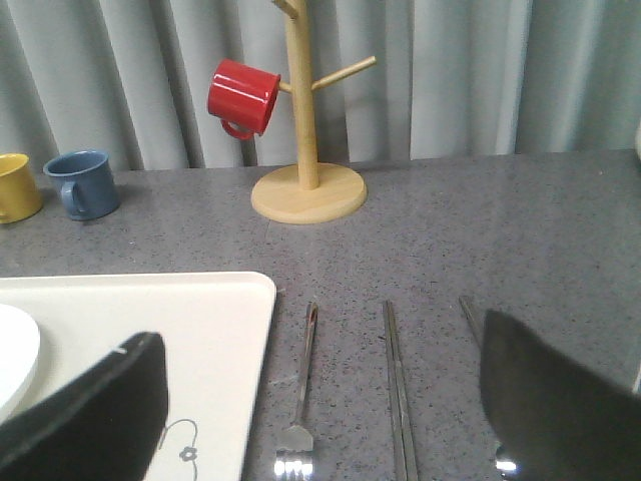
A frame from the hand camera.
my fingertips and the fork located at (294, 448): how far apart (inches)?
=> The fork located at (294, 448) is 9.5 in away.
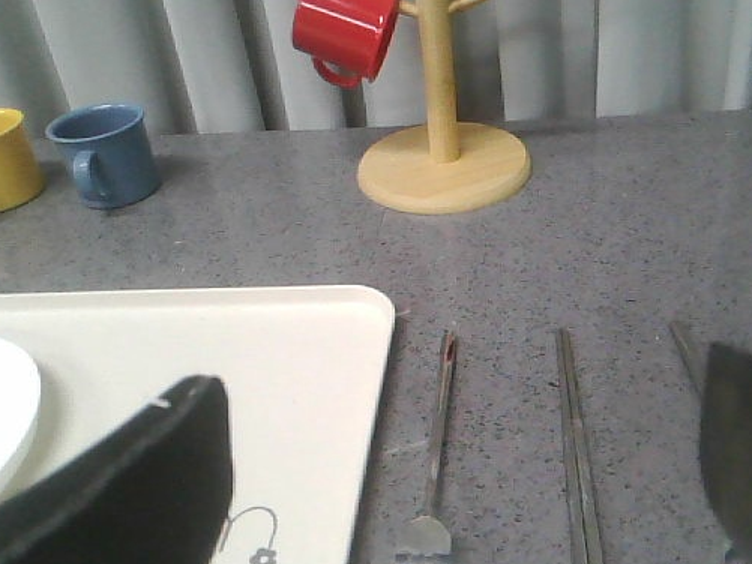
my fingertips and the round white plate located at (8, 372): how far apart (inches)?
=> The round white plate located at (8, 372) is 16.3 in away.
